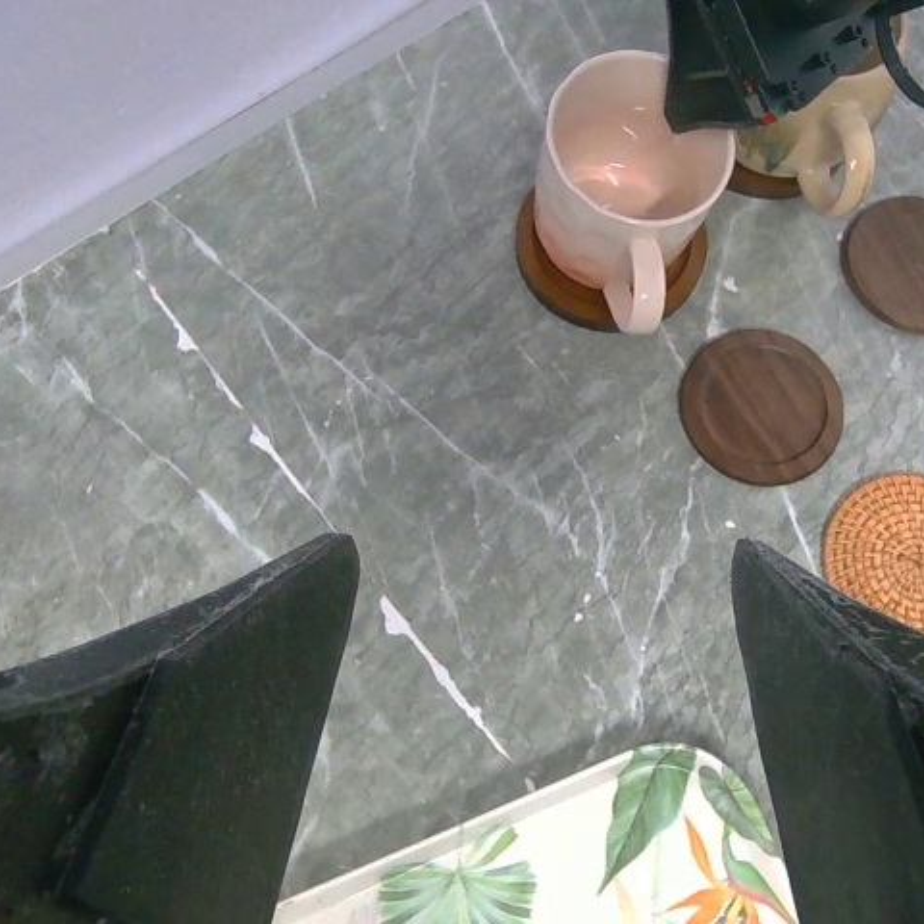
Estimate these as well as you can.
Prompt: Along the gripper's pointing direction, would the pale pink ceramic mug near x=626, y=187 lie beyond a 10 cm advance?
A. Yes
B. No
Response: A.

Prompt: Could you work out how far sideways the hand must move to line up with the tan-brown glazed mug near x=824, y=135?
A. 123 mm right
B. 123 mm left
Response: A.

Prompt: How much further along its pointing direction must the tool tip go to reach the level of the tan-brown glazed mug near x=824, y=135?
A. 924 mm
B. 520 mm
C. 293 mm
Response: C.

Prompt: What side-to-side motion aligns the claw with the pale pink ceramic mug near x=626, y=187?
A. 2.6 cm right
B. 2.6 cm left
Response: A.

